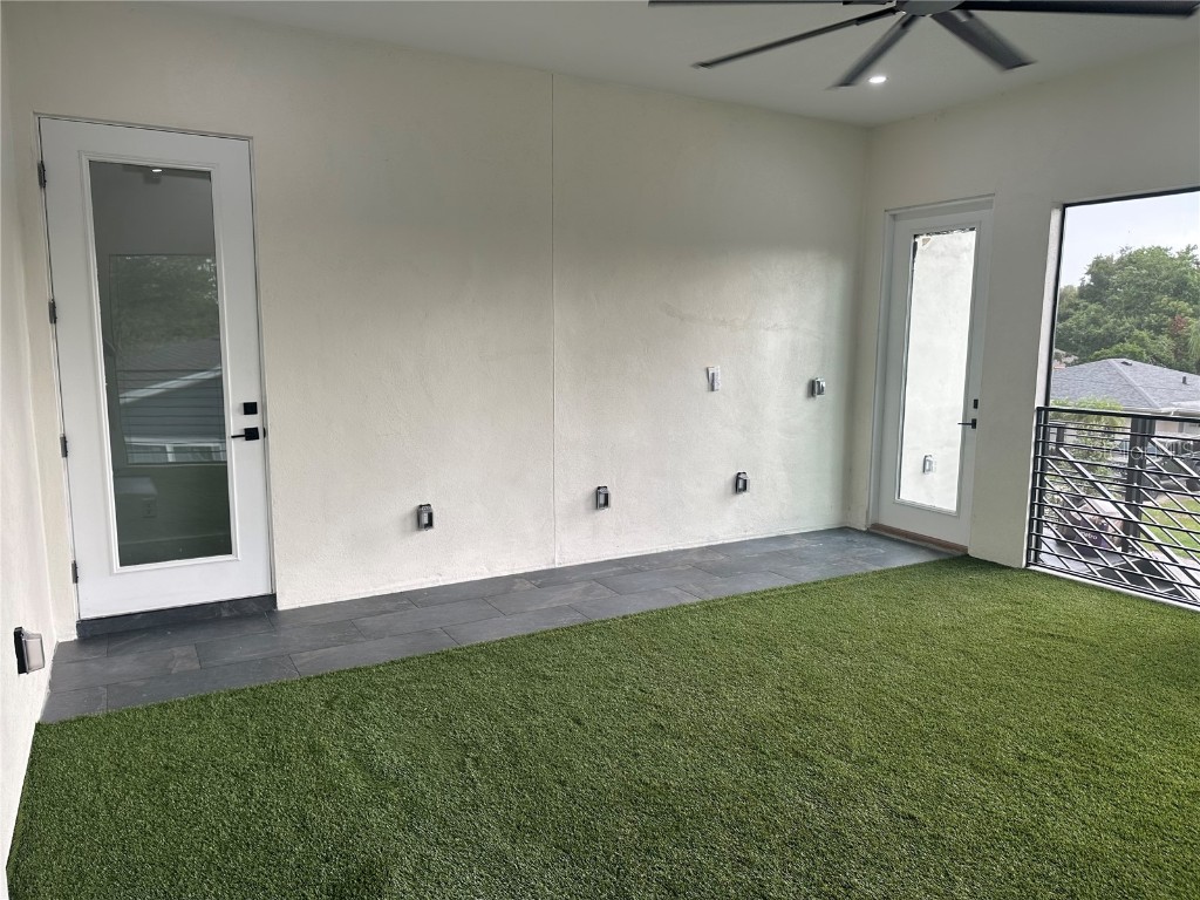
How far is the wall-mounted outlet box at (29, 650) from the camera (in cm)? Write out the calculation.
Edges: (22, 627), (28, 674)
Actual size ~ 16.5 cm
Apparent size = sqrt((28 - 22)**2 + (674 - 627)**2) = 47 px
Focal length ~ 830 px
Depth = focal length * actual size / apparent size = 830 * 16.5 / 47 = 291.4 cm
